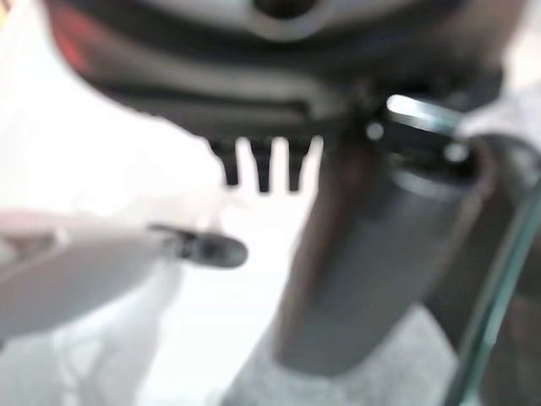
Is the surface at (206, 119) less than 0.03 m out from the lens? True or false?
false
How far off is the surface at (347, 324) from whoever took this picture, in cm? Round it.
9
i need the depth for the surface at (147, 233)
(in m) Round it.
0.39
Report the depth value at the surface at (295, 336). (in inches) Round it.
4
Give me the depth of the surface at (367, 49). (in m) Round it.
0.04
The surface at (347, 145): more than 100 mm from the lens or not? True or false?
false
